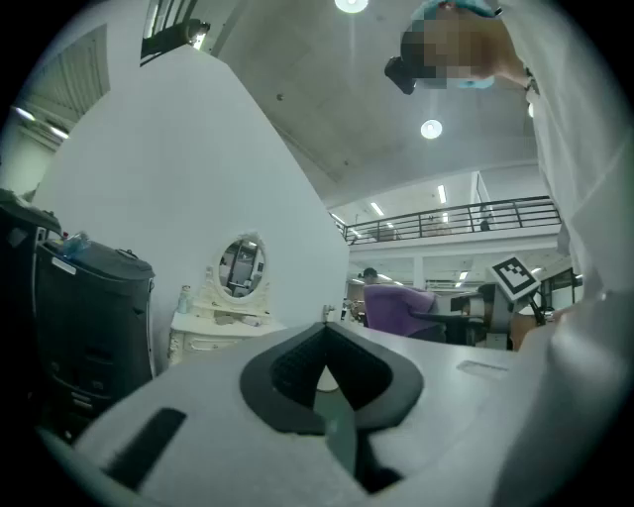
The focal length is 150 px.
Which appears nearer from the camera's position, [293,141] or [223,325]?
[223,325]

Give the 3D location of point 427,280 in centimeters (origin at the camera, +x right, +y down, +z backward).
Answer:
(286.9, 78.2, -348.5)

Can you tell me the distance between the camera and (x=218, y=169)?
123.4 cm

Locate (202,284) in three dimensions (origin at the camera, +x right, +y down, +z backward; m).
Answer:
(-1.034, 0.292, -1.105)

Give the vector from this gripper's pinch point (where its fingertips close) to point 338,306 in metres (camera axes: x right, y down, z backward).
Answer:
(0.300, 0.886, -2.351)

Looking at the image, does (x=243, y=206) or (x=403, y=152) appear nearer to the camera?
(x=243, y=206)

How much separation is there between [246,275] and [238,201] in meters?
0.776

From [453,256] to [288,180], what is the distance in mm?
4054

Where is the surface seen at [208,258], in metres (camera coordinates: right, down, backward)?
(-0.999, 0.066, -1.160)

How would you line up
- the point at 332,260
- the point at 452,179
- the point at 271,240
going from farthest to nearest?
1. the point at 452,179
2. the point at 332,260
3. the point at 271,240

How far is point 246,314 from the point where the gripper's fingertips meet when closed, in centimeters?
148.0

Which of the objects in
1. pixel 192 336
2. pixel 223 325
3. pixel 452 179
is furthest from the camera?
pixel 452 179

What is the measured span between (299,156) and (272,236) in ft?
15.082

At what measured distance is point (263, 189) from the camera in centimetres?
159.8

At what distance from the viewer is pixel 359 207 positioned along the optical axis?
6224 millimetres

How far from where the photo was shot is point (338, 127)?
12.587ft

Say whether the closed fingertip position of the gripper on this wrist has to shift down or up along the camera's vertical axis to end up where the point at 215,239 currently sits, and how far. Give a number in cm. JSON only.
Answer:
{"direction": "up", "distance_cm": 16.9}

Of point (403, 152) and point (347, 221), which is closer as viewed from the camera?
point (403, 152)

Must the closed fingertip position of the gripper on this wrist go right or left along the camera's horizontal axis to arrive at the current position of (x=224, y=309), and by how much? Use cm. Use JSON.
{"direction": "left", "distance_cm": 86.8}

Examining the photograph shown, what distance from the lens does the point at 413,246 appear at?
3.645 meters

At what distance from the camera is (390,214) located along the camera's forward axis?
578.8 centimetres

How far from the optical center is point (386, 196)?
5511 mm

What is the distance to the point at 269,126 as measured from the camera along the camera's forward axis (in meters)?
1.687

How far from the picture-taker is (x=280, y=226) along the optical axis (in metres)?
1.755

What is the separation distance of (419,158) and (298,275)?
529.6 cm

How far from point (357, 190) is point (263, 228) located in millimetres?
5051

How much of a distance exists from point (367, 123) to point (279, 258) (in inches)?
183.78
